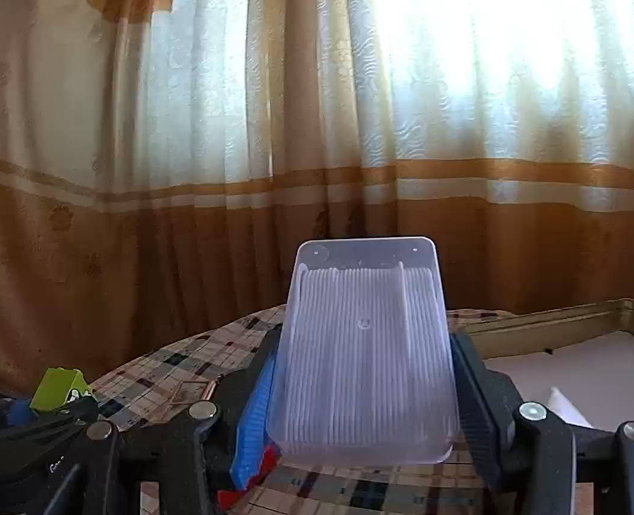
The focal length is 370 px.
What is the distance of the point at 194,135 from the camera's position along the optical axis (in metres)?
0.944

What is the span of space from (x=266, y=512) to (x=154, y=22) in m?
1.464

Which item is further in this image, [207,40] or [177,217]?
[177,217]

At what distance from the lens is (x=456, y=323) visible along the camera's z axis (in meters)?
0.409

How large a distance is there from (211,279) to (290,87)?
589 millimetres

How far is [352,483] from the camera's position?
0.705 ft

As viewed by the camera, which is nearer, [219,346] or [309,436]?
[309,436]

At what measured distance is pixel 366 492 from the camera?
20.5 cm

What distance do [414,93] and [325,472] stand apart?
0.542m

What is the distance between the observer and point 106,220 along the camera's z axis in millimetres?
1102

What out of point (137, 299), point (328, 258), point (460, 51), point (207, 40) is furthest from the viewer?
point (137, 299)

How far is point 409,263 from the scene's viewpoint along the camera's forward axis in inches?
4.85

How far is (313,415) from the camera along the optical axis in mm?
97

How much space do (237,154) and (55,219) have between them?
621 mm

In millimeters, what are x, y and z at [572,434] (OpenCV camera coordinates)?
(52, 38, 56)

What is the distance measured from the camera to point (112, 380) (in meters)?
0.339

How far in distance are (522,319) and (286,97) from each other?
585mm

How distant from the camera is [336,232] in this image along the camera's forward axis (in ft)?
2.356

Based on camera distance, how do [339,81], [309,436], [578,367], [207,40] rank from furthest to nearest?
[207,40], [339,81], [578,367], [309,436]

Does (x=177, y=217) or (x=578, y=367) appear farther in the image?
(x=177, y=217)

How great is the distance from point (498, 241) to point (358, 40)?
0.429 meters

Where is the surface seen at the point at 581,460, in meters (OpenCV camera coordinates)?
(0.054, 0.045, 0.055)

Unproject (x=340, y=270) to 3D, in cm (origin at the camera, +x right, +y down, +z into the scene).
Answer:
(0.8, 0.4, 12.8)
